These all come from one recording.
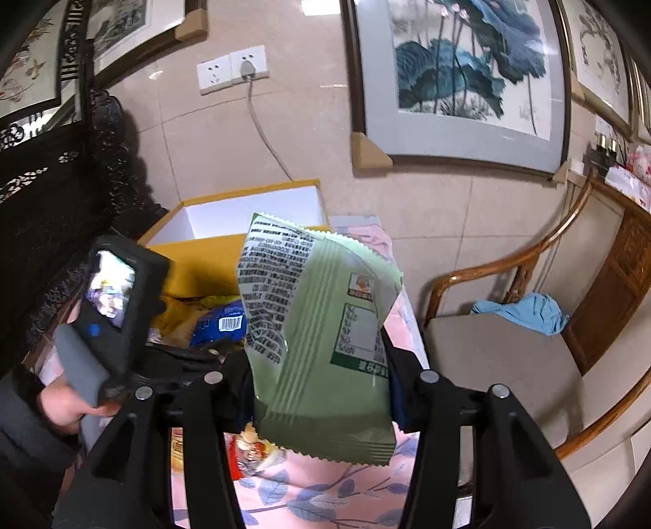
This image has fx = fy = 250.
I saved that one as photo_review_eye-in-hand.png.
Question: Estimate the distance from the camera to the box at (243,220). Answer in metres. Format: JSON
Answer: {"value_m": 0.537}

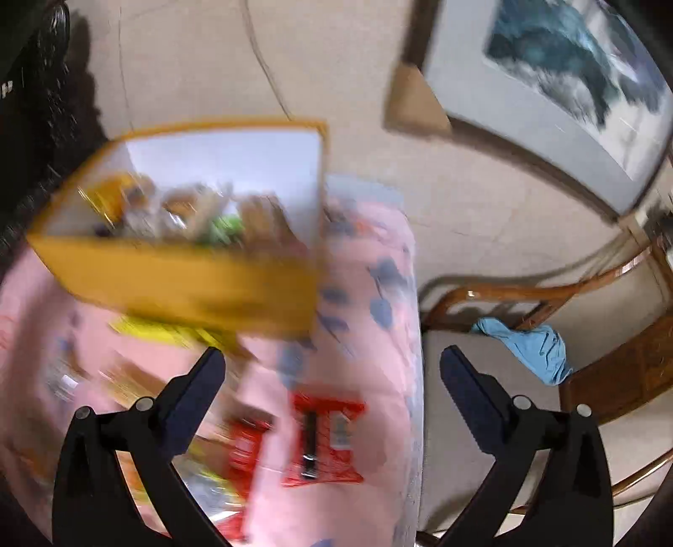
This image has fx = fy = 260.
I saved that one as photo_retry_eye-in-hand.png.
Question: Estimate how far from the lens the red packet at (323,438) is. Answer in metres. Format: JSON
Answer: {"value_m": 0.168}

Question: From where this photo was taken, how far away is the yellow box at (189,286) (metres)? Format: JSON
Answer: {"value_m": 0.165}

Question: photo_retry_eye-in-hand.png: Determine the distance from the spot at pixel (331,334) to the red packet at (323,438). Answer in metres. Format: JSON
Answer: {"value_m": 0.105}

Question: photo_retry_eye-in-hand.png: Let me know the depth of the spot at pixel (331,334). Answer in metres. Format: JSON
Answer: {"value_m": 0.250}

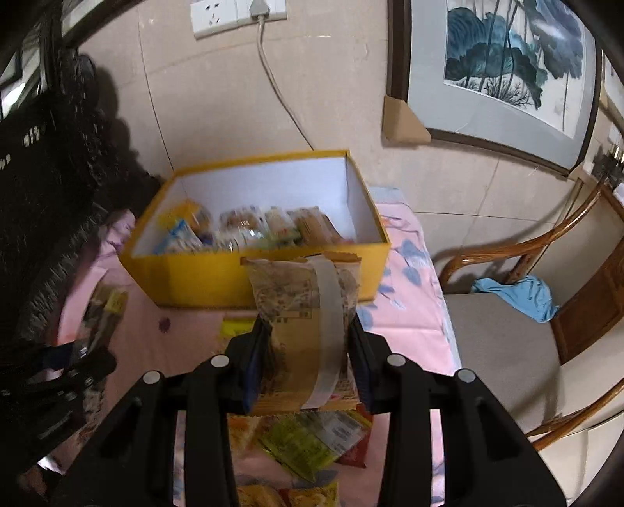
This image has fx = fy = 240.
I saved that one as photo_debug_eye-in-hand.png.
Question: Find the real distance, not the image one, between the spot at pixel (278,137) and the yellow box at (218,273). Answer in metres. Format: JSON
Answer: {"value_m": 0.316}

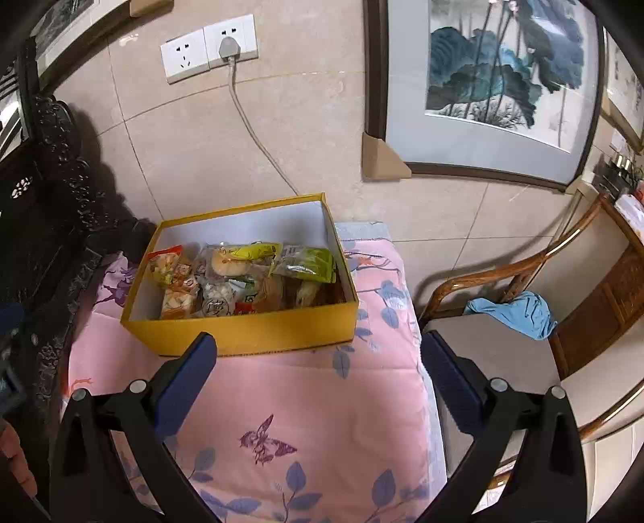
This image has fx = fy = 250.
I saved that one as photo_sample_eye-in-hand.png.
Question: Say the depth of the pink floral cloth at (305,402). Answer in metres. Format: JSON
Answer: {"value_m": 0.290}

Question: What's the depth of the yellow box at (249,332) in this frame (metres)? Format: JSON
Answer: {"value_m": 0.292}

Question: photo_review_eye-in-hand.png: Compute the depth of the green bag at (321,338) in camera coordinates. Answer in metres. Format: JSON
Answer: {"value_m": 0.087}

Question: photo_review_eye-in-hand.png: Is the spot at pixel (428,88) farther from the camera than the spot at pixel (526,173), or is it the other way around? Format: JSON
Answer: {"value": "spot at pixel (526,173)"}

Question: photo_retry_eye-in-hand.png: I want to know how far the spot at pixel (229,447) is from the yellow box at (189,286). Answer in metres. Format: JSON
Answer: {"value_m": 0.138}

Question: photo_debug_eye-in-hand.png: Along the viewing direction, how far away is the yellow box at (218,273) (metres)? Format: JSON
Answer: {"value_m": 0.247}

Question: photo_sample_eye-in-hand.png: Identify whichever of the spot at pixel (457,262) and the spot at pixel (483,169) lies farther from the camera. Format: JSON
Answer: {"value": "spot at pixel (457,262)"}

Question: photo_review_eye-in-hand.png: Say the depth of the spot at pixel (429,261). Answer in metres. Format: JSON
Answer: {"value_m": 0.706}

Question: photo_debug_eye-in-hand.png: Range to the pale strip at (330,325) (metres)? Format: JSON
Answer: {"value_m": 0.100}

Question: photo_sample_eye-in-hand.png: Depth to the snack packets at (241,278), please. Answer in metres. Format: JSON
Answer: {"value_m": 0.389}

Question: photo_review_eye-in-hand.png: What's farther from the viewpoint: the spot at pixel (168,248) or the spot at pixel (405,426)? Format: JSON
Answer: {"value": "spot at pixel (168,248)"}

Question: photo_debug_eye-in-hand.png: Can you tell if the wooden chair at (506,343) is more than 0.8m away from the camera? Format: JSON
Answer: {"value": false}

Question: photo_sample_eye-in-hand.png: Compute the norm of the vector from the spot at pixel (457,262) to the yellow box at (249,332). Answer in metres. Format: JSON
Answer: {"value_m": 0.651}

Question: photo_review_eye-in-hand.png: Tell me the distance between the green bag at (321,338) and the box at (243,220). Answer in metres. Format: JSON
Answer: {"value_m": 0.502}

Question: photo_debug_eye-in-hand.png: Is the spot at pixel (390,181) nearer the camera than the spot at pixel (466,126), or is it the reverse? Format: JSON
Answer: {"value": "spot at pixel (466,126)"}

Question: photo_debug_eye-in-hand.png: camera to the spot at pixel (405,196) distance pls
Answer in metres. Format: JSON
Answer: {"value_m": 0.531}

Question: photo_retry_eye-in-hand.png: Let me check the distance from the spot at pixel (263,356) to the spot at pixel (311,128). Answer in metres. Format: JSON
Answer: {"value_m": 0.264}

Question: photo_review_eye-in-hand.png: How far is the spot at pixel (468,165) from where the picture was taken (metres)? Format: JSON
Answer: {"value_m": 0.492}

